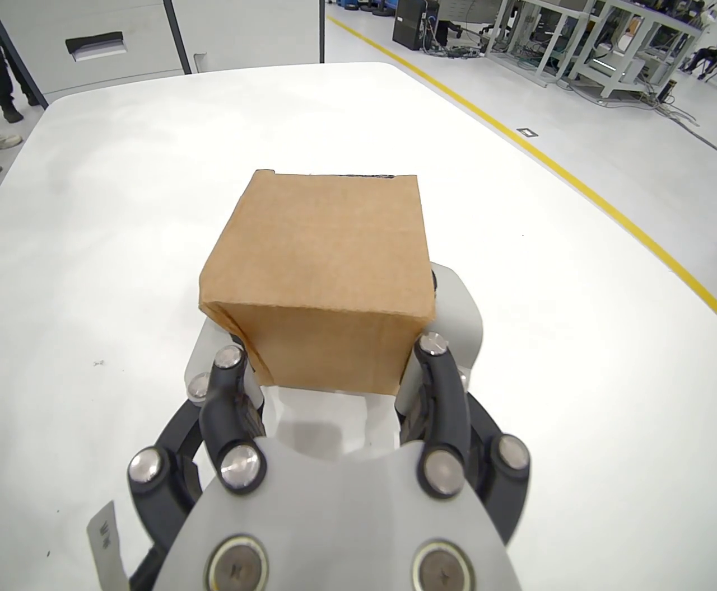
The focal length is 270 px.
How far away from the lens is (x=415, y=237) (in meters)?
0.102

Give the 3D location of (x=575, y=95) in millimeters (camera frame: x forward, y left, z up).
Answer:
(2482, -2244, 1949)

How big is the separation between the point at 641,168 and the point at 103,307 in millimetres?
2833

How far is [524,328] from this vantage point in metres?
0.189

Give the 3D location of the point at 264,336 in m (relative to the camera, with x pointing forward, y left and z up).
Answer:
(0.101, 0.033, -0.018)

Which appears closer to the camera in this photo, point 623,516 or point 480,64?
point 623,516

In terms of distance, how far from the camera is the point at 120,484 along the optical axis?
124 millimetres

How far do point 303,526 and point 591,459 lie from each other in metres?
0.178

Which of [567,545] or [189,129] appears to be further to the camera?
[189,129]

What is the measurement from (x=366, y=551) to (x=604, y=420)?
0.188 meters

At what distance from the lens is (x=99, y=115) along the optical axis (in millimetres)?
340

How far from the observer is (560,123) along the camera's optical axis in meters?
2.021

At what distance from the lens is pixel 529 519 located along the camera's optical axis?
0.414ft

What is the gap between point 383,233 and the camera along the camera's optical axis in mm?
104

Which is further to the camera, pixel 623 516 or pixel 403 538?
pixel 623 516

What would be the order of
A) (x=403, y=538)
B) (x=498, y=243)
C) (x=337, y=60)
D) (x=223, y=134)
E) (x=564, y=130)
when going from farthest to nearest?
(x=337, y=60), (x=564, y=130), (x=223, y=134), (x=498, y=243), (x=403, y=538)

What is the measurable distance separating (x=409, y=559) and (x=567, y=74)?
4365mm

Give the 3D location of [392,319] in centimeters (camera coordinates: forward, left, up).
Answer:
(8.6, -1.3, -1.0)

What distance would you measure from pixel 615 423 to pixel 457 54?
405.1 cm

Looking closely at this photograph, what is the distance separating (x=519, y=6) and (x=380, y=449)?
470.5 cm

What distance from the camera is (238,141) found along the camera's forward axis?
1.024 ft

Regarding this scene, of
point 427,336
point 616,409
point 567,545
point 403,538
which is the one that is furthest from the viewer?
point 616,409

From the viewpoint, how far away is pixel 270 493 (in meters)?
0.055
